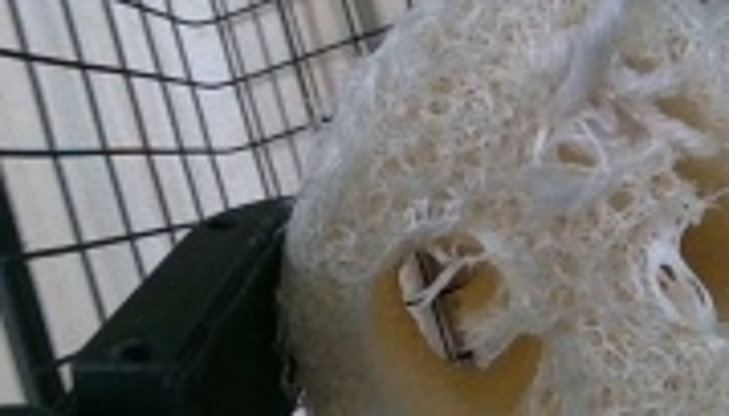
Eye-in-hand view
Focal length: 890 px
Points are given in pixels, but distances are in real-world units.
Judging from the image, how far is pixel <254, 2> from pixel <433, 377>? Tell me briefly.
Somewhere around 0.124 metres.

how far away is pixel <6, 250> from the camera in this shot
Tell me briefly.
0.109 metres from the camera.

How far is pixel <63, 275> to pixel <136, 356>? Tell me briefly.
approx 0.134 metres

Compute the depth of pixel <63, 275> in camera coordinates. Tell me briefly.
Close to 0.197 metres.

